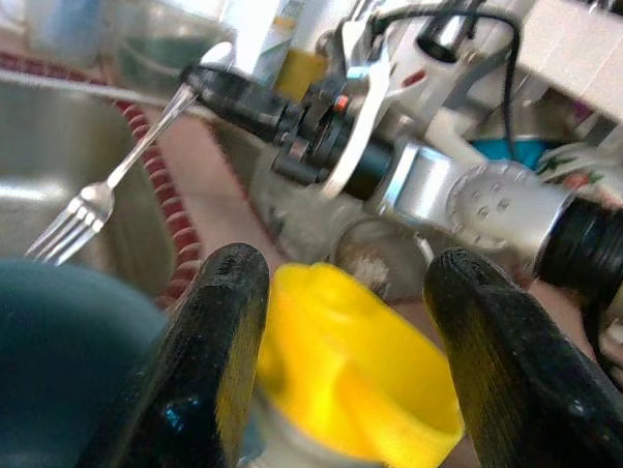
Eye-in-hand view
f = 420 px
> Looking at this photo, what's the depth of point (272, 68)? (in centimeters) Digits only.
52.4
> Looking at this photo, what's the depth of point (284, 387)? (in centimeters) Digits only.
17.2
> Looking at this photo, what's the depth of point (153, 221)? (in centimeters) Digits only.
34.8
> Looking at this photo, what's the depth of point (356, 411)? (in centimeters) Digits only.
15.0
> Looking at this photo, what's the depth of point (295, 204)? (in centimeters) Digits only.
60.5
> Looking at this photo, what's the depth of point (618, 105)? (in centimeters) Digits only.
52.9
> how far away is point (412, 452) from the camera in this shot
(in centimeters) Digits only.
14.4
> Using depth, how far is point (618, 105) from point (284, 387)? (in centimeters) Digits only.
59.2
